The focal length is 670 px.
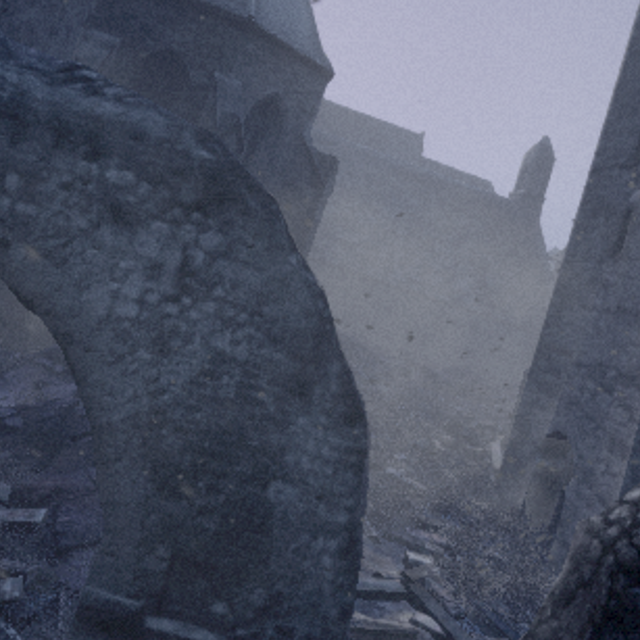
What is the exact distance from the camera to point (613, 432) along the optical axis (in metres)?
9.69

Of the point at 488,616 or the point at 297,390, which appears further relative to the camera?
the point at 488,616

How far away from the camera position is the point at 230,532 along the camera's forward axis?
3.84 metres

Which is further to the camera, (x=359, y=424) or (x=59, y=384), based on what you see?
(x=59, y=384)

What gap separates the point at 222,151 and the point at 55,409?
586 cm

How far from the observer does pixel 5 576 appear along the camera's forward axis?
6161 millimetres

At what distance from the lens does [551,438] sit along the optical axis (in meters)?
11.5

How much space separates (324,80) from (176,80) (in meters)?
3.68

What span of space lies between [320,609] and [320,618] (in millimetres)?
43

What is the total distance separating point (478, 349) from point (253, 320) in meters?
27.5

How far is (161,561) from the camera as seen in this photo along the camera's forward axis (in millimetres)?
3839

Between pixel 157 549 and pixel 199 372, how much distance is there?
35.9 inches

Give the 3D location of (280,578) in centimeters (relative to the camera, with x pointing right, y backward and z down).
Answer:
(-19, -389, 130)

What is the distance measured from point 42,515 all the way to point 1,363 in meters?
4.75

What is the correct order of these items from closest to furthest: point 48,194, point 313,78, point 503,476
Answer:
point 48,194, point 503,476, point 313,78

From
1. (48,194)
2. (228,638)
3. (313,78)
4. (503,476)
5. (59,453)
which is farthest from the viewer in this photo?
(313,78)

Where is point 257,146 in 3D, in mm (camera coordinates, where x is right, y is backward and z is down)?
(-1434, -15198, -4101)

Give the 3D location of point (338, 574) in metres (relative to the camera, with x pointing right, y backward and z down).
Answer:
(0.12, -3.94, 1.31)

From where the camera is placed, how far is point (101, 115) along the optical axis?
3.62m

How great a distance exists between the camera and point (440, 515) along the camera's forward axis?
37.0ft

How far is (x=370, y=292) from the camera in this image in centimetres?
2918

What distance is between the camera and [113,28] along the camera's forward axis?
13.1m

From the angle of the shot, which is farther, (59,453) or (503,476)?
(503,476)
